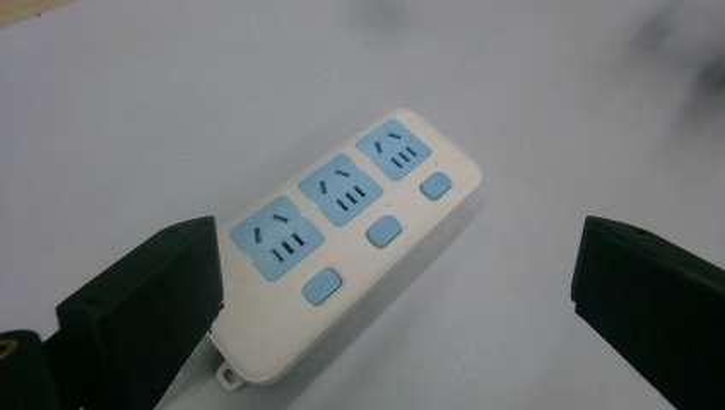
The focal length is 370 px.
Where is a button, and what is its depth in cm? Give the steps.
Position in the image: (385, 228)
Opposite edges: (372, 242), (395, 219)
Span in pixels = √((395 - 372)² + (242 - 219)²) = 33 px
Actual span ≈ 1.7 cm
Depth = focal length × actual span / span in pixels = 370 × 1.7 / 33 = 19.1 cm
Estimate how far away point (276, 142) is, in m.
0.25
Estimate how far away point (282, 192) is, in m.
0.20
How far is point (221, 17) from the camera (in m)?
0.30
